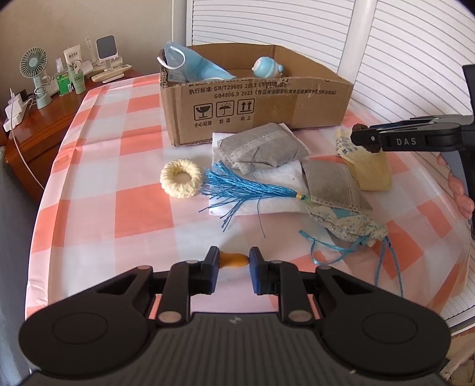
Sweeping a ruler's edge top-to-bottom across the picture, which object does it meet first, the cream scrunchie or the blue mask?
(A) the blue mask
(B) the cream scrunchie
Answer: A
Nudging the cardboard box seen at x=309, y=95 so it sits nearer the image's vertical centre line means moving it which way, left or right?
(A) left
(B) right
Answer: A
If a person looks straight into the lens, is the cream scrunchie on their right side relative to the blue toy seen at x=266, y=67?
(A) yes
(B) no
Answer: A
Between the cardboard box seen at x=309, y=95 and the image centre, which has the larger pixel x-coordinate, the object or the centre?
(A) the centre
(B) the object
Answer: B
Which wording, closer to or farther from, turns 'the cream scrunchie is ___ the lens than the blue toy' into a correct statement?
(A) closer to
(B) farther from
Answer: A
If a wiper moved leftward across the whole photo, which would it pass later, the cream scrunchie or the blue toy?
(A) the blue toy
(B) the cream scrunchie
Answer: B
